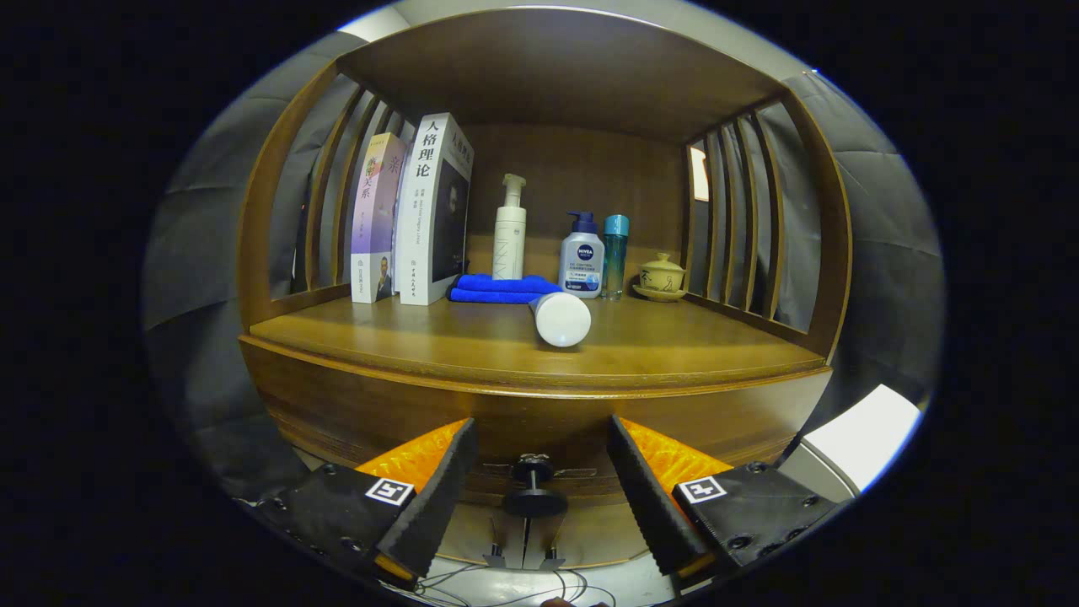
**Question:** Set the gripper width for the small white tube at pixel (563, 317): how wide is it? Tell me briefly.
**Answer:** It's about 35 millimeters across.

**Question:** Estimate the real-world distance between the small white tube at pixel (563, 317) and the saucer at pixel (661, 296). Tell me briefly.
**Answer:** Close to 275 millimeters.

**Question:** For the small white tube at pixel (563, 317) and the white pump bottle, whose distance to the camera is larger? Tell me briefly.
**Answer:** My answer is the white pump bottle.

